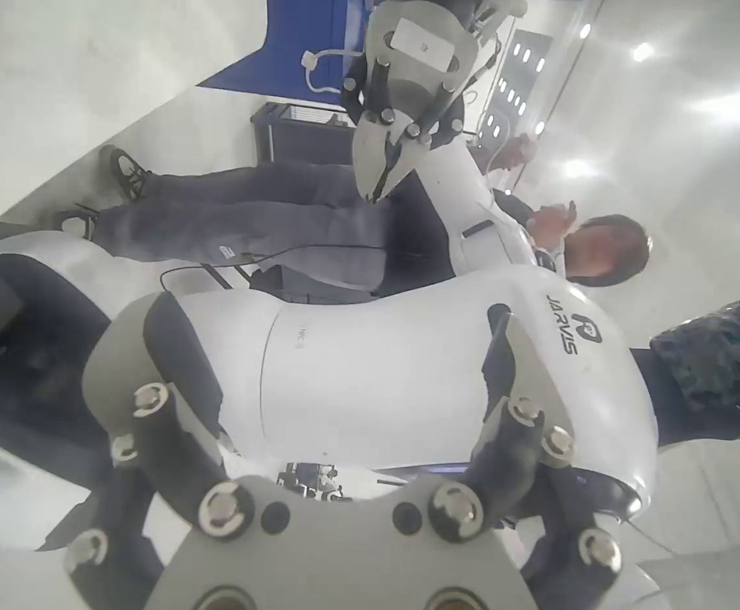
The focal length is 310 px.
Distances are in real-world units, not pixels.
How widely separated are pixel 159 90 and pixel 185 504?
0.411 metres

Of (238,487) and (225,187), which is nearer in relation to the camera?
(238,487)

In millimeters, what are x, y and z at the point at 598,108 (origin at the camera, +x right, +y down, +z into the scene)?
(3693, -3160, 4959)

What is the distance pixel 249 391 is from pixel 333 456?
123 mm

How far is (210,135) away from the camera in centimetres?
154.9

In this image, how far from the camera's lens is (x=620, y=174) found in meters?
4.510

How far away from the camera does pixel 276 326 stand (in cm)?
38.3

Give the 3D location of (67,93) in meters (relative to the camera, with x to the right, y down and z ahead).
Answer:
(-0.229, -0.161, 0.201)

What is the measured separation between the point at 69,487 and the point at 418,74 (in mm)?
954

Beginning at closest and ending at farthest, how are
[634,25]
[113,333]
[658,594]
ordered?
[113,333] < [658,594] < [634,25]

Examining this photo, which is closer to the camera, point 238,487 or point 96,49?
point 238,487

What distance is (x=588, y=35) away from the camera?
5.268m

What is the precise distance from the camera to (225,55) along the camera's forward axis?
418 mm

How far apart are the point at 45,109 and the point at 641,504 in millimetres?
604

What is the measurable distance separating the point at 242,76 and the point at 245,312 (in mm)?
612

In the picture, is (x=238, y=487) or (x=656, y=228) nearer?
(x=238, y=487)

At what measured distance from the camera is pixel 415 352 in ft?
1.117

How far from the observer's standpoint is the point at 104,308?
634 mm

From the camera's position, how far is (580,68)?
5386mm

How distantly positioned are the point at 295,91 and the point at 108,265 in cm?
59.3

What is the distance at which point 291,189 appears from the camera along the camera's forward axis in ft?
3.440

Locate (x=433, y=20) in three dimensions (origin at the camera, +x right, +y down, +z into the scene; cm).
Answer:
(4.0, -17.9, 18.8)

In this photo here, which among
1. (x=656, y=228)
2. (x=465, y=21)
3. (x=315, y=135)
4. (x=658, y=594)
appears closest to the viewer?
(x=465, y=21)
